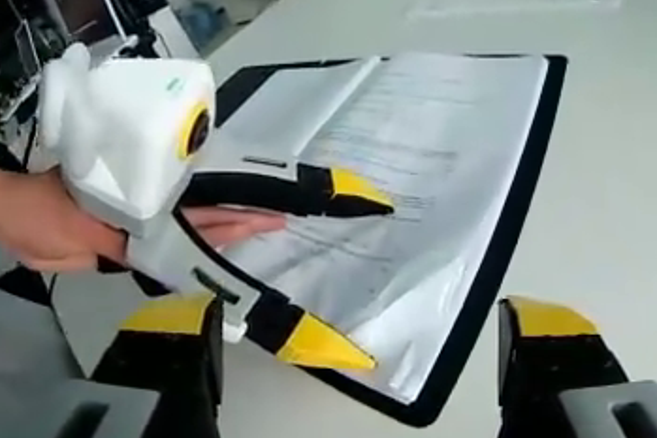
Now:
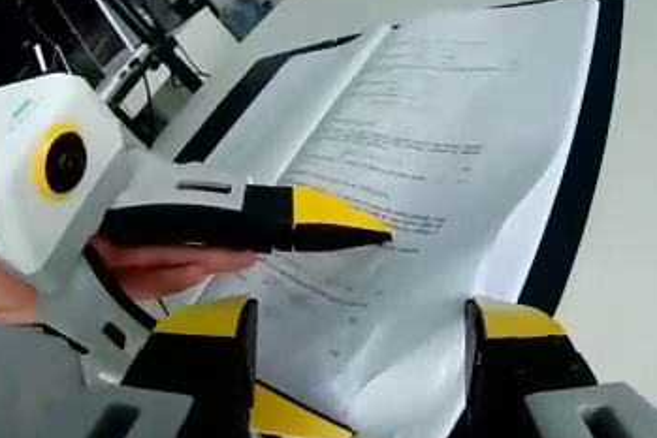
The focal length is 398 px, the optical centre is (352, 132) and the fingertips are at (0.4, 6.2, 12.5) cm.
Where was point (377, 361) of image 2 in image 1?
[392, 295]
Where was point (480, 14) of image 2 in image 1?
[458, 59]
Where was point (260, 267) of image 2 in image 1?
[283, 232]
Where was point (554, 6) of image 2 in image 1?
[516, 61]
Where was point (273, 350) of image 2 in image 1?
[301, 292]
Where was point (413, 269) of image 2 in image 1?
[413, 233]
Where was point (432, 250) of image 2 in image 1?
[426, 221]
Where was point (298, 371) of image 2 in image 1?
[329, 304]
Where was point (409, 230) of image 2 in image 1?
[406, 206]
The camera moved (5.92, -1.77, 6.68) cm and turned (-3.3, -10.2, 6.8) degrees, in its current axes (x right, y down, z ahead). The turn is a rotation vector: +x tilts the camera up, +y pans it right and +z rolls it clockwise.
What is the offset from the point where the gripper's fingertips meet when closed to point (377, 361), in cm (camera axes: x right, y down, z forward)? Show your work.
In image 1: (392, 295)
Lens distortion: significant, but it mostly cancels in the depth
With the camera's turn undone = (392, 295) rotated by (3.3, 10.2, -6.8) degrees = (482, 264)
Parallax in x = 482 - 377 = 105 px
Pixels from centre = 482 - 352 = 130 px
Depth = (focal length × move right - pixels from centre × move ahead) / parallax = (398 × 5.92 - 130 × 6.68) / 105 = (2356.16 - 868.4) / 105 = 1487.76 / 105 = 14.2 cm
Right of the camera ≈ 1.0 cm
Down from the camera ≈ 9.3 cm
Offset = (right, down, depth) - fingertips = (1.0, 9.3, 14.2) - (0.4, 6.2, 12.5) = (0.6, 3.1, 1.7) cm
Would the fingertips close on that exact spot? no
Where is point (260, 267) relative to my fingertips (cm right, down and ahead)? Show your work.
In image 1: (283, 232)
Lens distortion: small
With the camera's turn undone = (283, 232) rotated by (3.3, 10.2, -6.8) degrees = (365, 210)
Parallax in x = 365 - 260 = 105 px
Pixels from centre = 365 - 352 = 13 px
Depth = (focal length × move right - pixels from centre × move ahead) / parallax = (398 × 5.92 - 13 × 6.68) / 105 = (2356.16 - 86.84) / 105 = 2269.32 / 105 = 21.6 cm
Right of the camera ≈ -5.3 cm
Down from the camera ≈ 7.8 cm
Offset = (right, down, depth) - fingertips = (-5.3, 7.8, 21.6) - (0.4, 6.2, 12.5) = (-5.7, 1.6, 9.1) cm
Would the fingertips close on that exact spot? no
